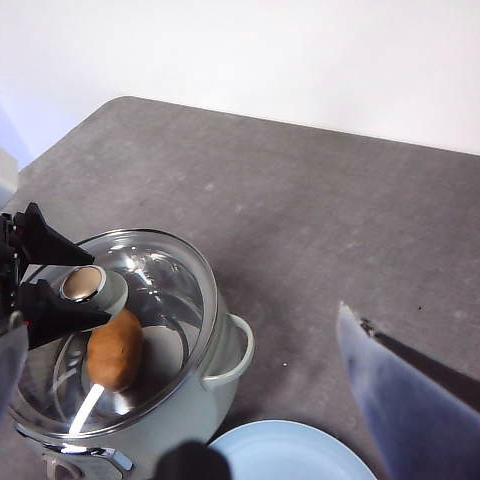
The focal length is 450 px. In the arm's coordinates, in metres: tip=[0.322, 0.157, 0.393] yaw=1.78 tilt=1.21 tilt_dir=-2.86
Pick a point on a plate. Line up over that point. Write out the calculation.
Plate: at (268, 449)
Going straight down, the gripper lands: below the picture
Error right in the picture ≈ 0.014 m
Error up in the picture ≈ 0.110 m
Picture right, in the arm's axes = (cos(yaw), sin(yaw)) = (cos(1.78), sin(1.78)) = (-0.208, 0.978)
Picture up, in the arm's axes = (-sin(yaw), cos(yaw)) = (-0.978, -0.208)
Move = error right × picture right + error up × picture up = 0.014 × (-0.208, 0.978) + 0.110 × (-0.978, -0.208) = (-0.110, -0.009) m
Target = tip + move = (0.322, 0.157) + (-0.110, -0.009) = (0.212, 0.148) m
Length of the move = √((-0.110)² + (-0.009)²) = 0.110 m
Lined up before moving (within 0.02 m)? 0.110 ≥ 0.02, so no
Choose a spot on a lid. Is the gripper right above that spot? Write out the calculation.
Lid: at (172, 299)
Going straight down, the gripper lands: below the picture
Error right in the picture ≈ -0.075 m
Error up in the picture ≈ 0.271 m
Picture right, in the arm's axes = (cos(yaw), sin(yaw)) = (cos(1.78), sin(1.78)) = (-0.208, 0.978)
Picture up, in the arm's axes = (-sin(yaw), cos(yaw)) = (-0.978, -0.208)
Move = error right × picture right + error up × picture up = -0.075 × (-0.208, 0.978) + 0.271 × (-0.978, -0.208) = (-0.249, -0.130) m
Target = tip + move = (0.322, 0.157) + (-0.249, -0.130) = (0.073, 0.027) m
Length of the move = √((-0.249)² + (-0.130)²) = 0.281 m
Lined up (within 0.02 m)? 0.281 ≥ 0.02, so no
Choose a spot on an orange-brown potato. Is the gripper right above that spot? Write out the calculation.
Orange-brown potato: at (114, 347)
Going straight down, the gripper lands: below the picture
Error right in the picture ≈ -0.128 m
Error up in the picture ≈ 0.188 m
Picture right, in the arm's axes = (cos(yaw), sin(yaw)) = (cos(1.78), sin(1.78)) = (-0.208, 0.978)
Picture up, in the arm's axes = (-sin(yaw), cos(yaw)) = (-0.978, -0.208)
Move = error right × picture right + error up × picture up = -0.128 × (-0.208, 0.978) + 0.188 × (-0.978, -0.208) = (-0.157, -0.164) m
Target = tip + move = (0.322, 0.157) + (-0.157, -0.164) = (0.165, -0.007) m
Length of the move = √((-0.157)² + (-0.164)²) = 0.227 m
Lined up (within 0.02 m)? 0.227 ≥ 0.02, so no
